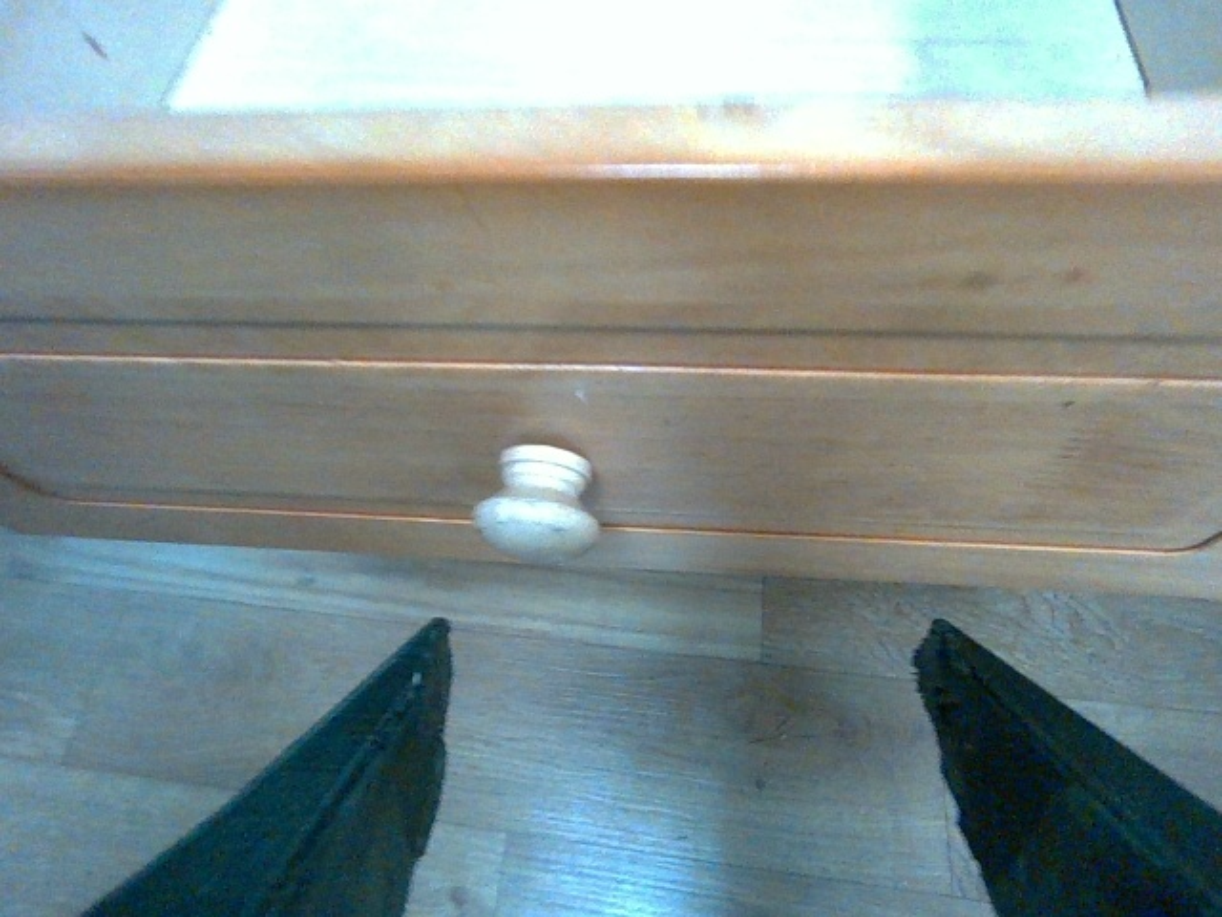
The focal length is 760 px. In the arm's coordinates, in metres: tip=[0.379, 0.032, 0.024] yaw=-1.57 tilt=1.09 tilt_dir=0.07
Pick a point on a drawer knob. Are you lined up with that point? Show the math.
Drawer knob: pixel (537, 520)
Where the gripper would land if lowered vertically: (702, 863)
Error right in the picture ≈ -0.025 m
Error up in the picture ≈ 0.033 m
Picture right, in the arm's axes = (cos(yaw), sin(yaw)) = (cos(-1.57), sin(-1.57)) = (0.001, -1.000)
Picture up, in the arm's axes = (-sin(yaw), cos(yaw)) = (1.000, 0.001)
Move = error right × picture right + error up × picture up = -0.025 × (0.001, -1.000) + 0.033 × (1.000, 0.001) = (0.033, 0.025) m
New position = tip + move = (0.379, 0.032) + (0.033, 0.025) = (0.412, 0.057) m
Distance to move = √(0.033² + 0.025²) = 0.041 m
Lined up (within 0.02 m)? 0.041 ≥ 0.02, so no
